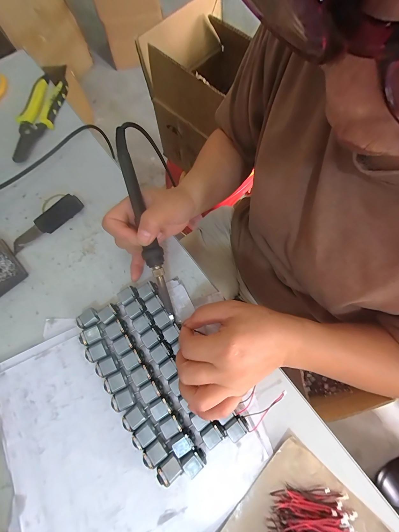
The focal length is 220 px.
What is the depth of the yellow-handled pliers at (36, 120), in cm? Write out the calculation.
Opposite edges: (64, 66), (15, 163)
True span across the view ≈ 17.3 cm
Span in the image = √((64 - 15)² + (163 - 66)²) = 109 px
Depth = focal length × true span / span in the image = 220 × 17.3 / 109 = 34.9 cm
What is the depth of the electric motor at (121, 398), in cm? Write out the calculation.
Opposite edges: (111, 406), (134, 394)
True span across the view ≈ 2.7 cm
Span in the image = √((134 - 111)² + (406 - 394)²) = 26 px
Depth = focal length × true span / span in the image = 220 × 2.7 / 26 = 22.8 cm
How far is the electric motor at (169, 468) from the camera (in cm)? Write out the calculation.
Opposite edges: (158, 481), (178, 461)
True span across the view ≈ 2.8 cm
Span in the image = √((178 - 158)² + (481 - 461)²) = 28 px
Depth = focal length × true span / span in the image = 220 × 2.8 / 28 = 22.0 cm
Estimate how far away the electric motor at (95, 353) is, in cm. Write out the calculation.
Opposite edges: (86, 358), (107, 347)
True span across the view ≈ 2.7 cm
Span in the image = √((107 - 86)² + (358 - 347)²) = 24 px
Depth = focal length × true span / span in the image = 220 × 2.7 / 24 = 24.8 cm
